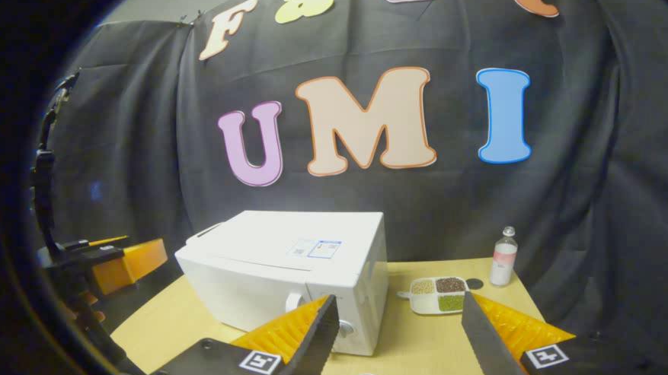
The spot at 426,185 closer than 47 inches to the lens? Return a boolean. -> True
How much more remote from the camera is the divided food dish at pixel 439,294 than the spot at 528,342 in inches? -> Roughly 18.4 inches farther from the camera.
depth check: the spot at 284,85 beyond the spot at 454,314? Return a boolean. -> True
